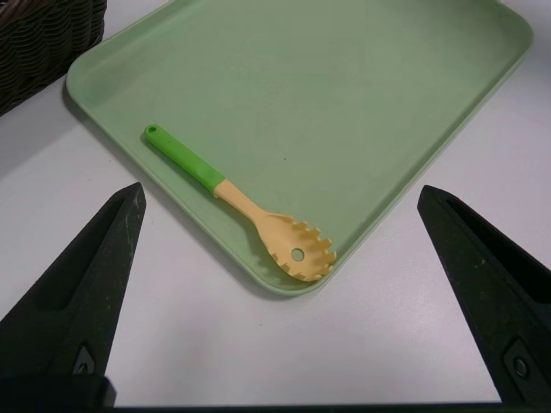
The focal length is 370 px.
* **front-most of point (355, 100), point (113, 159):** point (113, 159)
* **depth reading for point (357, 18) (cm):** 37
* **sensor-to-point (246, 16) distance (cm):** 36
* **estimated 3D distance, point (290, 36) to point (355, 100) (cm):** 9
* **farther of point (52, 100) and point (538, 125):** point (538, 125)
